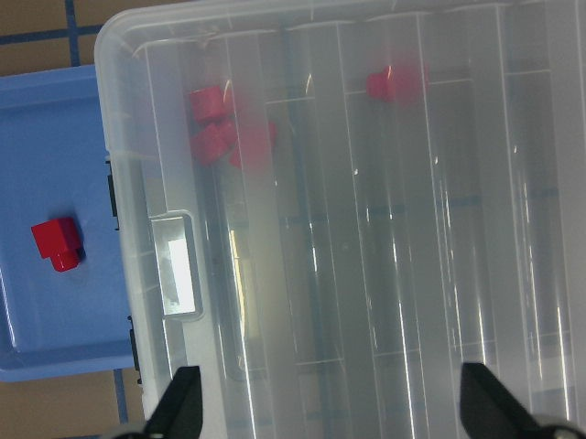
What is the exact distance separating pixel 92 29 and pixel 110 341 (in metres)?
0.354

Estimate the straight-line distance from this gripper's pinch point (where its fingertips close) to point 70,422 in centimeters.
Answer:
47.3

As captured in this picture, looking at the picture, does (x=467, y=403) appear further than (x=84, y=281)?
No

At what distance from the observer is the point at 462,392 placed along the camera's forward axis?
145mm

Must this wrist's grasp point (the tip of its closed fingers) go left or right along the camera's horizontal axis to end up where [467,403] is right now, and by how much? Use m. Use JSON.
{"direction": "right", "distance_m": 0.044}

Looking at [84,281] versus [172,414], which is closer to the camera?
[172,414]

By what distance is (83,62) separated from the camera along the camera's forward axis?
0.473 metres

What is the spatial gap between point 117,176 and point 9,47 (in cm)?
30.1

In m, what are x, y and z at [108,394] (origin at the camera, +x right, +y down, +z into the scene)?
(-0.219, 0.203, 0.496)

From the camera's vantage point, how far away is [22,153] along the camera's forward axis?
477 mm

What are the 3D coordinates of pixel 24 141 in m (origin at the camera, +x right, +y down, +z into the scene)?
(-0.305, -0.090, 0.476)

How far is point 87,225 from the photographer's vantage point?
48.3 cm

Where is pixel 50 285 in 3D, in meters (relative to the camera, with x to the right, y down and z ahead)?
(-0.281, 0.074, 0.487)

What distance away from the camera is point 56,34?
1.547 ft

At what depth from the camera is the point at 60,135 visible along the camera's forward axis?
1.562 feet

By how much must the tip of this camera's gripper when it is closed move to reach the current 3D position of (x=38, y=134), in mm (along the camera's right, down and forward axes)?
(-300, -155, 316)

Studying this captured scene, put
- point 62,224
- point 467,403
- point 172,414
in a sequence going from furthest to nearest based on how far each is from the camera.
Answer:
point 62,224, point 467,403, point 172,414

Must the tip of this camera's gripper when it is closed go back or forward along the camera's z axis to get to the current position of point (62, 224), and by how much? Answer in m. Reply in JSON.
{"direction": "forward", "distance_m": 0.306}

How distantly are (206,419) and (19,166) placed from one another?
0.347 meters

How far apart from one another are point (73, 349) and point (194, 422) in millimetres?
423

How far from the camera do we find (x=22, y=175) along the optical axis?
0.479 metres

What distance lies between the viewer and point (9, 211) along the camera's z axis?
18.95 inches

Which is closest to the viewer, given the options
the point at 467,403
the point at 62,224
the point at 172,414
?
the point at 172,414

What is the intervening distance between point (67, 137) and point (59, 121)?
0.020m

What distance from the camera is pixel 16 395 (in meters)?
0.496

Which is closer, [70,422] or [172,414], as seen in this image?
[172,414]

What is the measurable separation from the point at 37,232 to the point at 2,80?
0.551 ft
